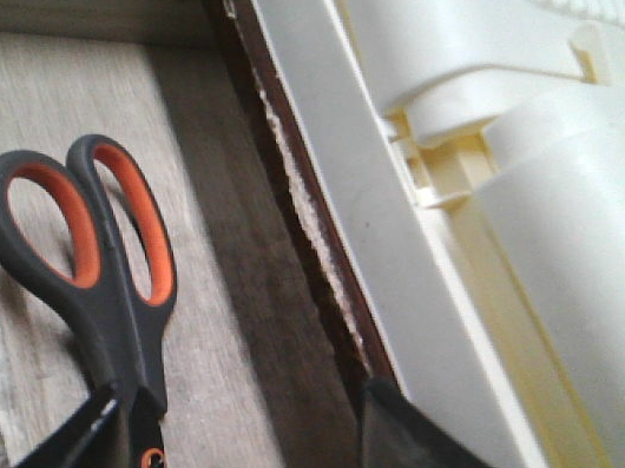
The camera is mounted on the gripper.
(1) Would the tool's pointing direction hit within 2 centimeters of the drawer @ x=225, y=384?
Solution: no
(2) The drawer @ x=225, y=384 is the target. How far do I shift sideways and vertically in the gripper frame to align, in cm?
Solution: left by 1 centimeter and down by 5 centimeters
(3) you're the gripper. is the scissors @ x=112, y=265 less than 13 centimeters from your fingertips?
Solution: yes
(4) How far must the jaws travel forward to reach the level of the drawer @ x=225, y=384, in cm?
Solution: ~10 centimeters
